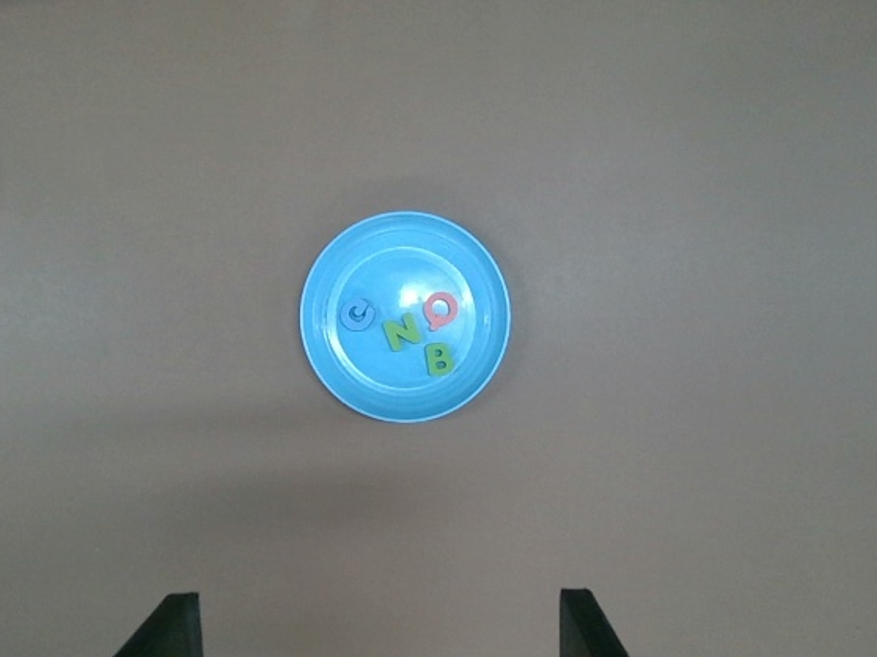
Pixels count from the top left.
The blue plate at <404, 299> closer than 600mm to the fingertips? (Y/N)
Y
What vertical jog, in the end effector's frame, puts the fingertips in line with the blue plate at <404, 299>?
87mm up
